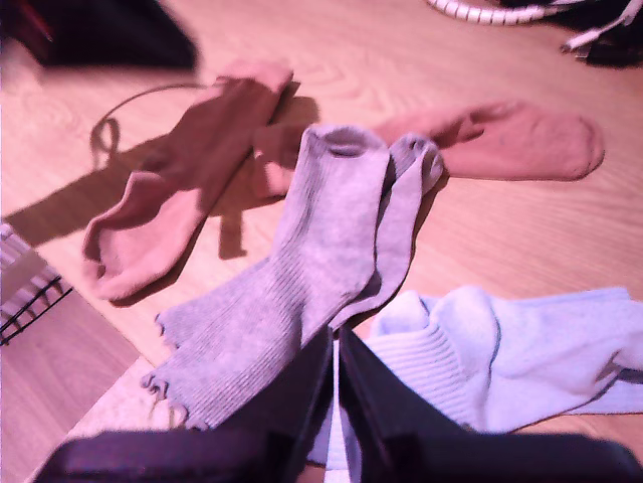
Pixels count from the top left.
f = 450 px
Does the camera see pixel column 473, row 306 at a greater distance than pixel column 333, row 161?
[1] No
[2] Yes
1

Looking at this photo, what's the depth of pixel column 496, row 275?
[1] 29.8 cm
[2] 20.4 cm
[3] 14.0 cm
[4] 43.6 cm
1

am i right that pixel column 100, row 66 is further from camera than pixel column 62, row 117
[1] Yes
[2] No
2

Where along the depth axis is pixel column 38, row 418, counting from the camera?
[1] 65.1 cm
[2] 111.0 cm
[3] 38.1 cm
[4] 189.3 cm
2

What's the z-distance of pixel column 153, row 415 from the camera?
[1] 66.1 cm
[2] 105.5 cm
2

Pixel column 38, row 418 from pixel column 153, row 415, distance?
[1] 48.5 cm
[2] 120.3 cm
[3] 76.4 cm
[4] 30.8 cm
4

